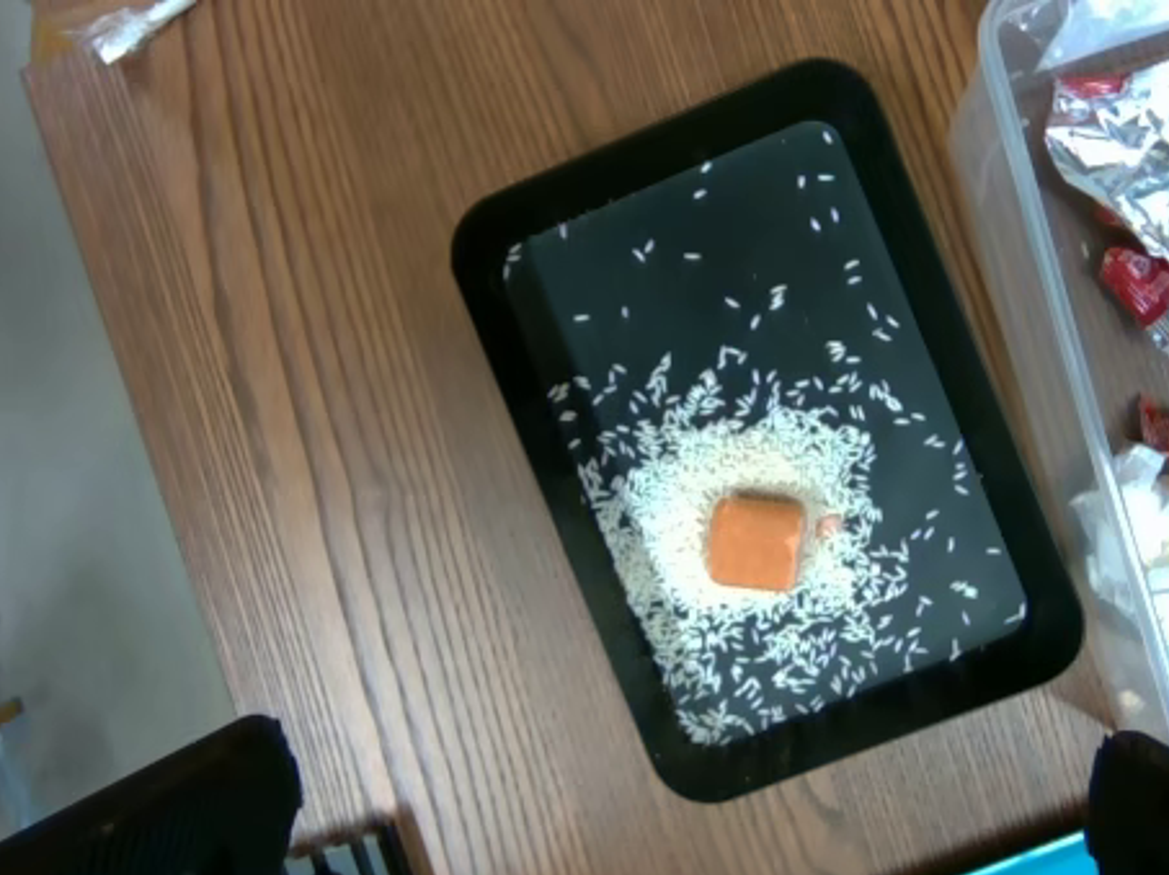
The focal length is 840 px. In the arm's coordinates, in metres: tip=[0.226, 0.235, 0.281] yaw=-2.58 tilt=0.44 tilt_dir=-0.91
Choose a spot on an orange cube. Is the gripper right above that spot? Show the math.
Orange cube: at (757, 527)
Going straight down, the gripper lands at: (718, 536)
Error right in the picture ≈ 0.016 m
Error up in the picture ≈ 0.004 m
Picture right, in the arm's axes = (cos(yaw), sin(yaw)) = (cos(-2.58), sin(-2.58)) = (-0.846, -0.533)
Picture up, in the arm's axes = (-sin(yaw), cos(yaw)) = (0.533, -0.846)
Move = error right · picture right + error up · picture up = 0.016 · (-0.846, -0.533) + 0.004 · (0.533, -0.846) = (-0.011, -0.012) m
New position = tip + move = (0.226, 0.235) + (-0.011, -0.012) = (0.215, 0.223) m
Distance to move = √((-0.011)² + (-0.012)²) = 0.016 m
Lined up (within 0.02 m)? 0.016 < 0.02, so yes
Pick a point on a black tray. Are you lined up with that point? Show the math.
Black tray: at (814, 91)
Going straight down, the gripper lands at: (718, 536)
Error right in the picture ≈ 0.039 m
Error up in the picture ≈ 0.194 m
Picture right, in the arm's axes = (cos(yaw), sin(yaw)) = (cos(-2.58), sin(-2.58)) = (-0.846, -0.533)
Picture up, in the arm's axes = (-sin(yaw), cos(yaw)) = (0.533, -0.846)
Move = error right · picture right + error up · picture up = 0.039 · (-0.846, -0.533) + 0.194 · (0.533, -0.846) = (0.070, -0.185) m
New position = tip + move = (0.226, 0.235) + (0.070, -0.185) = (0.296, 0.050) m
Distance to move = √(0.070² + (-0.185)²) = 0.198 m
Lined up (within 0.02 m)? 0.198 ≥ 0.02, so no
